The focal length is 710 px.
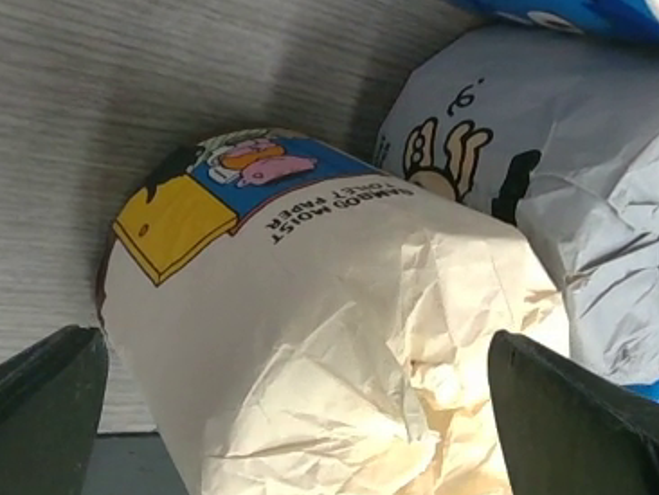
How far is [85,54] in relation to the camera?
8.44 inches

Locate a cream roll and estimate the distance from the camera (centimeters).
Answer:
(328, 366), 15.8 centimeters

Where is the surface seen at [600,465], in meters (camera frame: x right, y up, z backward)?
(0.036, -0.029, -0.094)

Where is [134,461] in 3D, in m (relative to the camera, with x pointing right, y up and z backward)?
(-0.079, -0.086, -0.281)

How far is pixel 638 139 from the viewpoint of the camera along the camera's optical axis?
0.200 meters

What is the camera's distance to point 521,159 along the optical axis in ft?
0.710

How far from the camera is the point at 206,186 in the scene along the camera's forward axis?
8.19 inches

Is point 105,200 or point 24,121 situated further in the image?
point 105,200

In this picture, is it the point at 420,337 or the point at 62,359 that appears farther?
the point at 420,337

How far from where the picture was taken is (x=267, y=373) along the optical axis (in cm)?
15.5

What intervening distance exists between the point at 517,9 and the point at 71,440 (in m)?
0.198

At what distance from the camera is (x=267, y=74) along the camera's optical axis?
24.8 cm

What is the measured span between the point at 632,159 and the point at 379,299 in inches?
3.54

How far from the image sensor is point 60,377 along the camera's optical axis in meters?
0.119

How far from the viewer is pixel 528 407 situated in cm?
12.4

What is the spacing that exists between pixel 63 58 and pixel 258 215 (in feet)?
0.274

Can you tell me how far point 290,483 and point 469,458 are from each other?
0.181ft

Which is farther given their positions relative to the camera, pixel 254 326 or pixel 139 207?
pixel 139 207
